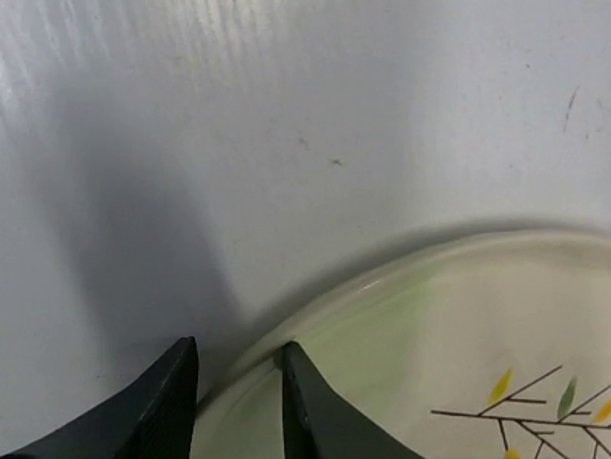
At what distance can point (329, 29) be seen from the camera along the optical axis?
0.428 ft

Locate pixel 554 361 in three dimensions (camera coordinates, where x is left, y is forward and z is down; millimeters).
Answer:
(-71, 174, 38)

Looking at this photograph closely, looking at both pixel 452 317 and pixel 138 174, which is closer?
pixel 138 174

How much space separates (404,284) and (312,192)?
0.03 metres

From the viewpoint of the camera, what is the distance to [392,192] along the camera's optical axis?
0.15 m

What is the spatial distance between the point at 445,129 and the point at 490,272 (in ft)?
0.13

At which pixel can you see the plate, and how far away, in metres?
(539, 336), 0.170 metres

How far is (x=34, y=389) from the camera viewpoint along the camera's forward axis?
136 mm

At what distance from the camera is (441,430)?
0.17 metres

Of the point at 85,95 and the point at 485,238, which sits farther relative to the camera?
the point at 485,238

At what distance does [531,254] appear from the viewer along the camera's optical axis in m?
0.16

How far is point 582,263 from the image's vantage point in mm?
165

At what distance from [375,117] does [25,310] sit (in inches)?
3.56

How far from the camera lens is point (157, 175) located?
0.13 m

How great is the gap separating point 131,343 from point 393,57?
8.9 cm

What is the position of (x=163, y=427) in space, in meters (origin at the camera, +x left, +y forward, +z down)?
(0.024, 0.097, 0.033)

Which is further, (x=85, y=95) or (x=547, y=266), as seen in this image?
(x=547, y=266)

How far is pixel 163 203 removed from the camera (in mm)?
131
